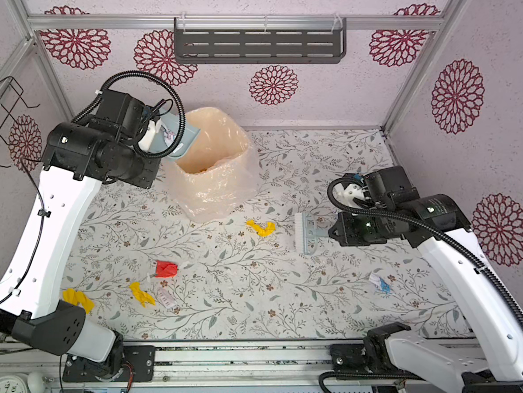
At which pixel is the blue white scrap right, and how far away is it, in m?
(377, 280), 0.873 m
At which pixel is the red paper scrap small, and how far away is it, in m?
(162, 269), 0.891 m
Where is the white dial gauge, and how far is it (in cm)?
(9, 386), 69.4 cm
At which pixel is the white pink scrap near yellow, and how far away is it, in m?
(165, 296), 0.852 m
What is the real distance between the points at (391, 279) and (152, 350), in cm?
64.4
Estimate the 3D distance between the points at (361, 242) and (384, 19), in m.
0.672
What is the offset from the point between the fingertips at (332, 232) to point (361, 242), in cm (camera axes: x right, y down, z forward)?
2.2, -0.3, -10.2
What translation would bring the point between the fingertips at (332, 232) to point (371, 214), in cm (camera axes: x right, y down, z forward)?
2.8, -6.2, -13.1
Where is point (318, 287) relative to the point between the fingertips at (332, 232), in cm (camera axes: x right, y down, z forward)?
0.8, 17.4, 12.7
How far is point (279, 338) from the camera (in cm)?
80.0
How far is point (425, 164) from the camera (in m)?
1.088
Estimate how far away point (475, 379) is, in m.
0.450
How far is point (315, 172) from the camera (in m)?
1.111
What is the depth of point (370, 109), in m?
1.231
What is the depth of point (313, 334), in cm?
80.5
